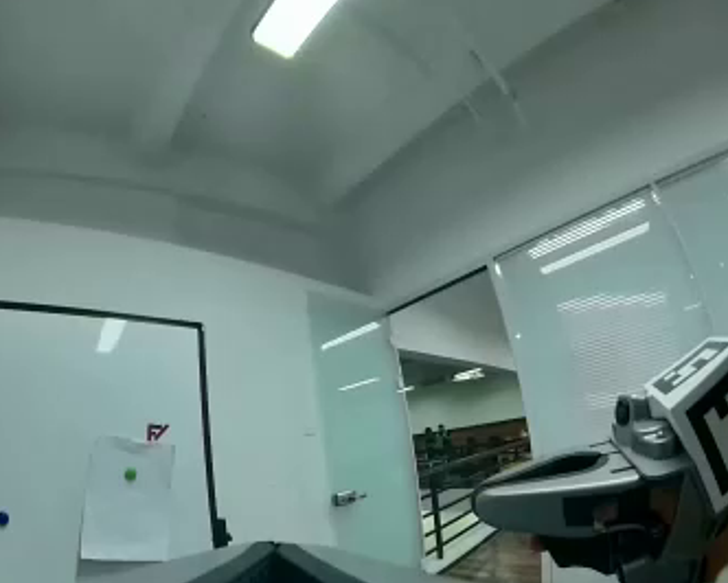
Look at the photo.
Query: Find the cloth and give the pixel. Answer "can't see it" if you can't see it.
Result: can't see it
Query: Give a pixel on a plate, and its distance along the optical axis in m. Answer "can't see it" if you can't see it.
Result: can't see it
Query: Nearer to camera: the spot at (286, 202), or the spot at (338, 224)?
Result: the spot at (286, 202)
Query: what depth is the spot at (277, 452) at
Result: ~1.63 m
